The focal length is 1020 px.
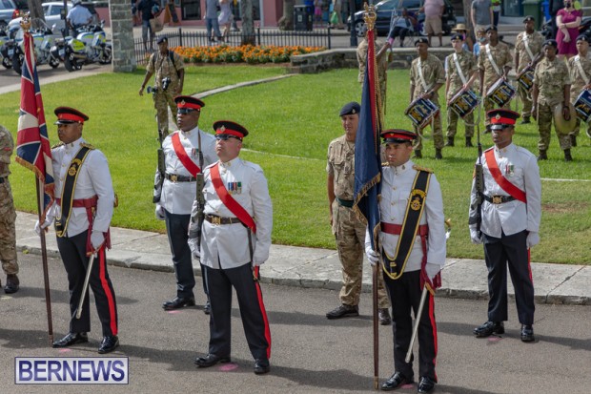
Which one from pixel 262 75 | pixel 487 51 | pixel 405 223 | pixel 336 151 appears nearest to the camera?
pixel 405 223

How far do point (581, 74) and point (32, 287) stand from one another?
31.5ft

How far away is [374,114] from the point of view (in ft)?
25.9

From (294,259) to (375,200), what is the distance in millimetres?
3917

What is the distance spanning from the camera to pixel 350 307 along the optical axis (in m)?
9.73

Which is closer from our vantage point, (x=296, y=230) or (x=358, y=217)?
(x=358, y=217)

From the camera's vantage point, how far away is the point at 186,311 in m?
10.1

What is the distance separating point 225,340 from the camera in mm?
8484

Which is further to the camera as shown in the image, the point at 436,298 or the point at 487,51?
the point at 487,51

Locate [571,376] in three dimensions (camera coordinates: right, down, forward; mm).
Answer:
(2161, 1403, 7953)

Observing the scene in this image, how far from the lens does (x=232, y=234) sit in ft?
27.1

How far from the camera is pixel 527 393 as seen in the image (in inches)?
301

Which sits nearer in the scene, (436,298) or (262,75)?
(436,298)

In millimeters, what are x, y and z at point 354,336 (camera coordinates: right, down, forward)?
(530, 1258, 9180)

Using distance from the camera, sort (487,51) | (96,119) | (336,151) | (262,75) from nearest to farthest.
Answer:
(336,151)
(487,51)
(96,119)
(262,75)

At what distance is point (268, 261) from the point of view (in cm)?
1153

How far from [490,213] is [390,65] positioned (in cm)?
1989

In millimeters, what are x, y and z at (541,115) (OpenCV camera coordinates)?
(3972, -1306, 16375)

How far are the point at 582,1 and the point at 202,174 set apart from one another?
24.8 meters

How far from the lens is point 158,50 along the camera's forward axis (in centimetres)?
1952

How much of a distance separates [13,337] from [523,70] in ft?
39.6

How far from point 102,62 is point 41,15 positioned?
277 inches

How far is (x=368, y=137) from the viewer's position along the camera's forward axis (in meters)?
7.83
